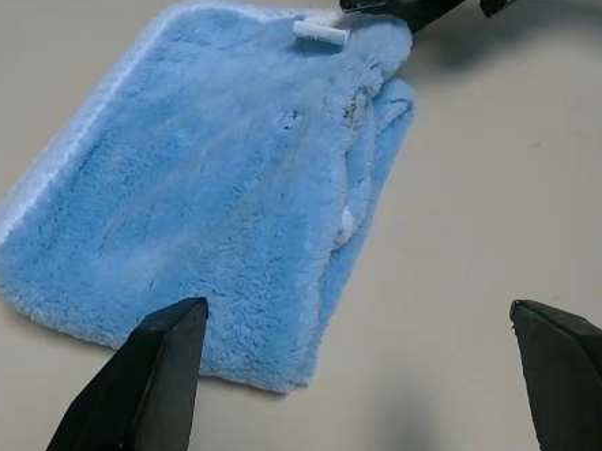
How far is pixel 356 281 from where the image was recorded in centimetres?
19.2

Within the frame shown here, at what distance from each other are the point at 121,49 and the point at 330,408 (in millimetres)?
206

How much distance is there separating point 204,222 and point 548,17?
0.249m

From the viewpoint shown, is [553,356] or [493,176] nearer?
[553,356]

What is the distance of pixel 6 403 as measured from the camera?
0.512ft

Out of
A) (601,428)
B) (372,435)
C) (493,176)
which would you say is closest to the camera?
(601,428)

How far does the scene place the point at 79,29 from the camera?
0.284 meters

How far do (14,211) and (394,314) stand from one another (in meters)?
0.138

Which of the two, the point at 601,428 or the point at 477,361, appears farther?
the point at 477,361

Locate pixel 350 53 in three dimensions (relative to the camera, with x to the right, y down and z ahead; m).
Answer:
(0.022, -0.074, 0.239)

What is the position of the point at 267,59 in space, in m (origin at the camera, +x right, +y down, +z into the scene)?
(-0.015, -0.074, 0.246)

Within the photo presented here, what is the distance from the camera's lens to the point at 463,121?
0.828 ft

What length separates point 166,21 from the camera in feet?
0.800

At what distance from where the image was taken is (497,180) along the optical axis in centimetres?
22.8

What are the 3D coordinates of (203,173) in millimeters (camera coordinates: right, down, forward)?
(-36, -19, 203)

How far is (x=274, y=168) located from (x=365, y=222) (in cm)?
4.1

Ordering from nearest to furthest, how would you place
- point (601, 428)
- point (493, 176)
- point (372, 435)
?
point (601, 428), point (372, 435), point (493, 176)

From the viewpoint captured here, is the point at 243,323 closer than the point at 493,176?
Yes

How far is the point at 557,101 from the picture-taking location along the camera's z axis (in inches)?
10.45

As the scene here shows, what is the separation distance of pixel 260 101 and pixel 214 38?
0.053m

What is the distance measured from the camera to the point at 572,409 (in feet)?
0.293

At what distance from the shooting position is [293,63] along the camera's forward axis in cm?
24.2
